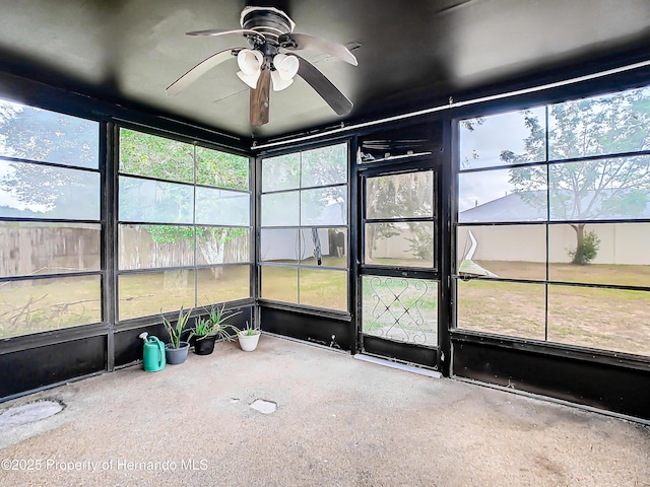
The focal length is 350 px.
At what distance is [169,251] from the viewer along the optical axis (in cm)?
417

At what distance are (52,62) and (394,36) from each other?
2.57 metres

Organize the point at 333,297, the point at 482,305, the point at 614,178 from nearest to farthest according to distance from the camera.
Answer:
the point at 614,178 < the point at 482,305 < the point at 333,297

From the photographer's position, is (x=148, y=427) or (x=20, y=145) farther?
(x=20, y=145)

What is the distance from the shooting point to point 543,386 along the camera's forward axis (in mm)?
2994

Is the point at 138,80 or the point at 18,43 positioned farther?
the point at 138,80

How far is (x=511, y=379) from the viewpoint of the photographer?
124 inches

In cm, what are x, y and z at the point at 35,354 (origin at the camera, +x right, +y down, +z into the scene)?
(-253, 97, 309)

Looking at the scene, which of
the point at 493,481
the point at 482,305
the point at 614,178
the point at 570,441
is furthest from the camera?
the point at 482,305

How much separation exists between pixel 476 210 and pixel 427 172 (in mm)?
645

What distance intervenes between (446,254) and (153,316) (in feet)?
10.6

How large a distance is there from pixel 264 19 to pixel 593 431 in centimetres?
344

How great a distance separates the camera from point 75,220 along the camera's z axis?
3.38 m

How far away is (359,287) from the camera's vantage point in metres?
4.15

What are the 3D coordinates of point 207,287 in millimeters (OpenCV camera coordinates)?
(-1510, 569, 4566)

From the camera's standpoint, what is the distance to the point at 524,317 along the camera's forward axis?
125 inches

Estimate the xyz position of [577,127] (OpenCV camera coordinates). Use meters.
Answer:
(2.08, -0.96, 2.93)

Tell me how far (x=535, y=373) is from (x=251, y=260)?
3.62 m

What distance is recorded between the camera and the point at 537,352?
9.87 ft

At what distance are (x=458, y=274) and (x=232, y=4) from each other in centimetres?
287

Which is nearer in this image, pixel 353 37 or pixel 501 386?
pixel 353 37

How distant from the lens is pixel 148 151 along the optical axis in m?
3.97

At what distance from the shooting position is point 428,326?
367 cm
